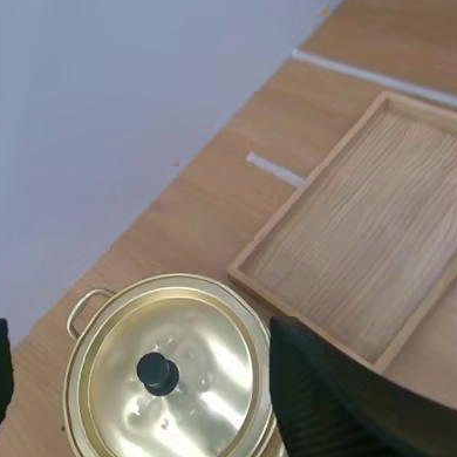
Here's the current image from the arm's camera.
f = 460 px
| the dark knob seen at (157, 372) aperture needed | 3.2 centimeters |
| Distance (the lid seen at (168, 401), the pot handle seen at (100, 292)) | 11.3 centimeters |
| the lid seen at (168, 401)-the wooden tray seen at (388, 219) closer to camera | the lid |
